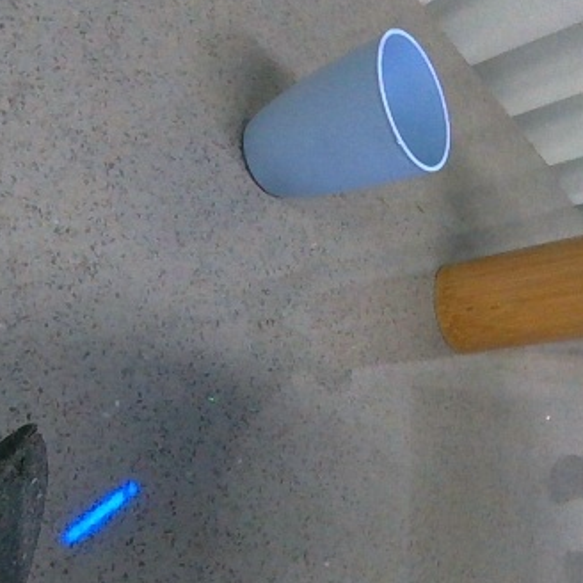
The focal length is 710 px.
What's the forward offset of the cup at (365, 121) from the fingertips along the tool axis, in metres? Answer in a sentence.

Looking down the gripper's axis, the fingertips are behind the cup at (365, 121) by 0.282 metres.

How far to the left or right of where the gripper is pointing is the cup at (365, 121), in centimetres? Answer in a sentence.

The side-to-side move that centers the gripper on the cup at (365, 121) is 3.8 centimetres to the right.

